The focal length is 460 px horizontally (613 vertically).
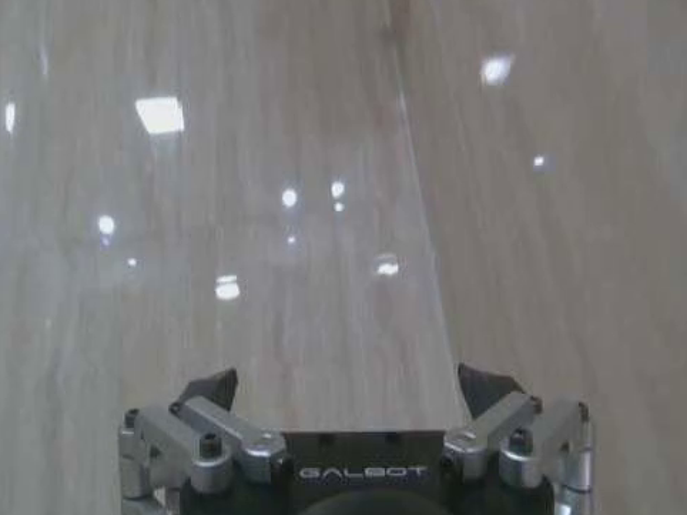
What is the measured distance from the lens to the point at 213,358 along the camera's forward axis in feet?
2.43

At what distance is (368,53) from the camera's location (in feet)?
3.22

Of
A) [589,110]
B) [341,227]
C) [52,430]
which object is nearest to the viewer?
[589,110]

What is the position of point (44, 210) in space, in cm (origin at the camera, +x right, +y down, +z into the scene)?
(-55.2, -6.5, 82.4)

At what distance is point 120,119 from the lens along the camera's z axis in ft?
2.96

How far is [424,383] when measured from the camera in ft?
2.46

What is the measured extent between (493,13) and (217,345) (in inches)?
21.62

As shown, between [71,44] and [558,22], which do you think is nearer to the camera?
[558,22]

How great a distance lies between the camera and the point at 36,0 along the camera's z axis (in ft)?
3.23

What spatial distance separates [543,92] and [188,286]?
23.64 inches

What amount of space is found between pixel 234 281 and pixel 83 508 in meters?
0.34

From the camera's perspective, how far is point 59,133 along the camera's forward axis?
0.88 metres

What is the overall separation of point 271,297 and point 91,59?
1.876 feet

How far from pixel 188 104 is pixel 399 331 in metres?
0.54

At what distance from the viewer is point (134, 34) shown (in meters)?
0.97

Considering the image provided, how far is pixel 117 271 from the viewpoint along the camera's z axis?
2.591ft

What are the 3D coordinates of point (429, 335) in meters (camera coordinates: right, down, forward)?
(0.147, 0.100, 0.780)

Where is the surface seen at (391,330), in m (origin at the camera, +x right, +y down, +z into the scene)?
(0.083, 0.093, 0.783)

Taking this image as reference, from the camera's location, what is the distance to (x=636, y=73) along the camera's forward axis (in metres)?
0.33

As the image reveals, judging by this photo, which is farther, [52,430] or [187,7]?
[187,7]

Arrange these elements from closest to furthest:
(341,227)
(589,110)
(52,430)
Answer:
(589,110)
(52,430)
(341,227)

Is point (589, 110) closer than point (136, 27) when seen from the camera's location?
Yes

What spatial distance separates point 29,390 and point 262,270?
39.3cm
